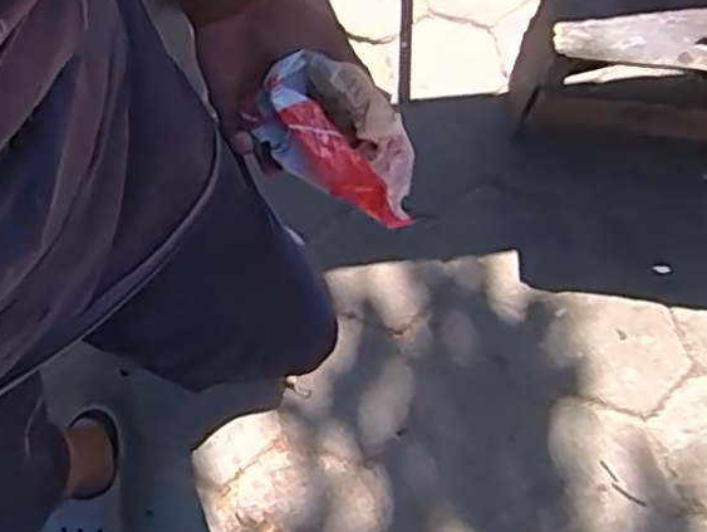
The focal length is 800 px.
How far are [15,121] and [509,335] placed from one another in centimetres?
102.1

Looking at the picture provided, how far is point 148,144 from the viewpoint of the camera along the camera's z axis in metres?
0.47

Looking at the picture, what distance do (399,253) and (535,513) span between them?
0.41m

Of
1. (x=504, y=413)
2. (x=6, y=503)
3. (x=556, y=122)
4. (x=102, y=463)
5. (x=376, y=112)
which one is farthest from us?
(x=556, y=122)

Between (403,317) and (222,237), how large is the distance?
0.67 meters

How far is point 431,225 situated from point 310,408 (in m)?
0.35

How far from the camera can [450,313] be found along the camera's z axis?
124.8cm

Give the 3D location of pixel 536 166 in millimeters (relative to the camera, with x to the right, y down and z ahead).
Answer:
(284, -164, 1328)

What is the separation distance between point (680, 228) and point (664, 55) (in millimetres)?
282

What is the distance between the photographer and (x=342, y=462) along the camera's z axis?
1170 millimetres

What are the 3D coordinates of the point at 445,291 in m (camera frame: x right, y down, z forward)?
(0.131, 0.032, 1.267)

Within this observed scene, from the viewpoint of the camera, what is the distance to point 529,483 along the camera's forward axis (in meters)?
1.17

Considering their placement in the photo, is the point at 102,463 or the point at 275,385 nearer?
the point at 102,463

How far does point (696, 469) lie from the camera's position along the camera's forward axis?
119.9cm

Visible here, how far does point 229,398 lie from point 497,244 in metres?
0.48

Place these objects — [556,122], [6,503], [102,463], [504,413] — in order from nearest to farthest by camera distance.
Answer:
[6,503], [102,463], [504,413], [556,122]

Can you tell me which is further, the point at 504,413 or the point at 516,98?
the point at 516,98

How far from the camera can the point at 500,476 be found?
3.804ft

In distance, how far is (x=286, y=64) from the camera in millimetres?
522

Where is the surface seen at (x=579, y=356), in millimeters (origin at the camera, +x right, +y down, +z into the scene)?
(312, 121, 1242)

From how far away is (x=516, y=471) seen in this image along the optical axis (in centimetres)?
116.5

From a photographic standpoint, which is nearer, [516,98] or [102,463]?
[102,463]

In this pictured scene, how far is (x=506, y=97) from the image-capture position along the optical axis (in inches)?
55.35
